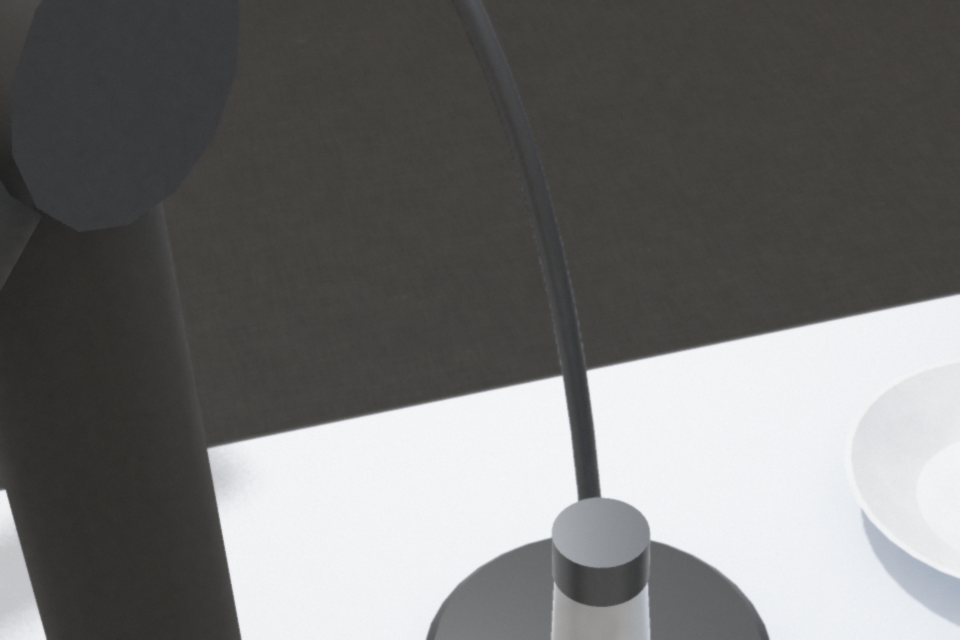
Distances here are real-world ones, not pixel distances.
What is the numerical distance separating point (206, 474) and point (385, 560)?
0.438m

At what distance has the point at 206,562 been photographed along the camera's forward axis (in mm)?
514

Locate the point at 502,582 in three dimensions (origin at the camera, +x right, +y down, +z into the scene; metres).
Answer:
(0.010, 0.115, 0.900)

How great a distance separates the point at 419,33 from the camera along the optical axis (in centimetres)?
256.8

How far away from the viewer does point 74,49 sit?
39.2 cm

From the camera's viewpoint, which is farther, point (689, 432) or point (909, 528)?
point (689, 432)

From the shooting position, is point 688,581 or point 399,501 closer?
point 688,581

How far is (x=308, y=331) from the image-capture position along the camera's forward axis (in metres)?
2.118

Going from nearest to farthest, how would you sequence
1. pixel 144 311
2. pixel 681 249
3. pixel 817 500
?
pixel 144 311, pixel 817 500, pixel 681 249

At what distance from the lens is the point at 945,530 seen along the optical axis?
934 millimetres

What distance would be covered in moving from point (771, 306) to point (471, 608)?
50.33 inches

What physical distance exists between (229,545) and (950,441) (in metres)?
0.345

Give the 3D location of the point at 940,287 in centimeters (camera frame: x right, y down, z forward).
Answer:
(48.0, -3.4, 213.6)

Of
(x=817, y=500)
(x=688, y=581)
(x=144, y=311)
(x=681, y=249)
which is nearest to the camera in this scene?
(x=144, y=311)

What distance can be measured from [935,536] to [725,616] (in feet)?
0.383

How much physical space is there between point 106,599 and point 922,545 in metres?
0.503

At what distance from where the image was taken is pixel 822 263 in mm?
2175

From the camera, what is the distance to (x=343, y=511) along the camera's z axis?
3.161ft

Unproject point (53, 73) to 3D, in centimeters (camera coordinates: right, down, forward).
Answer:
(-8.1, -4.7, 39.0)

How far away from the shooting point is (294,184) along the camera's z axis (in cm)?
232.3

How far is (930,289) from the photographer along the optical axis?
2134mm

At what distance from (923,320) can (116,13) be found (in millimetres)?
725

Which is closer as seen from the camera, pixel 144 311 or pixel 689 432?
pixel 144 311
